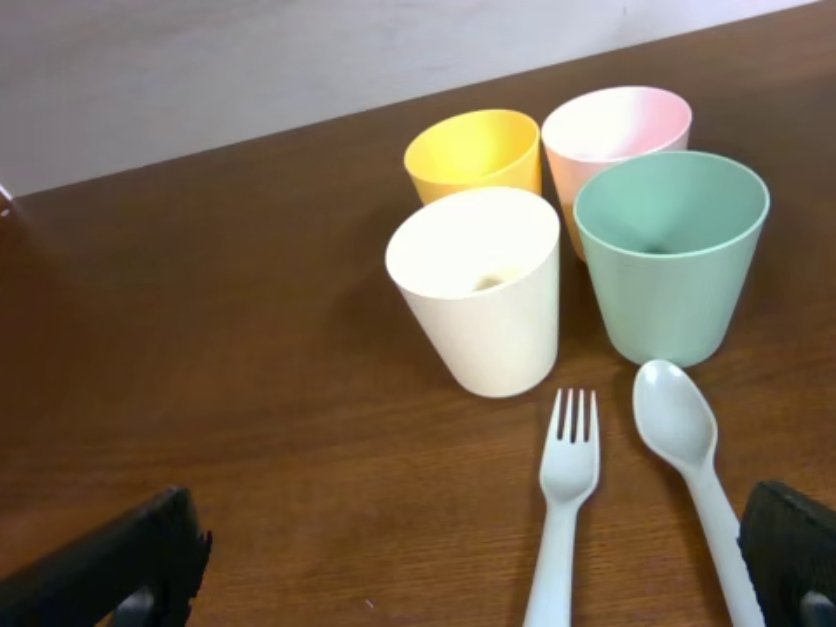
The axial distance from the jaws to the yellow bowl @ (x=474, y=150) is 0.28 metres.
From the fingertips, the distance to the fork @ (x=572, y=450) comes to 0.17 metres.
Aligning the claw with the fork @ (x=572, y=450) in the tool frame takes 0.04 metres right and 0.09 metres down.
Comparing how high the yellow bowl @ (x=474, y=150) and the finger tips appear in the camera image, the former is higher.
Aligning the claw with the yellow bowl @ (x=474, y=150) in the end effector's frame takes 0.00 metres left and 0.01 metres up.
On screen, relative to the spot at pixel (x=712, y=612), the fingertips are higher.
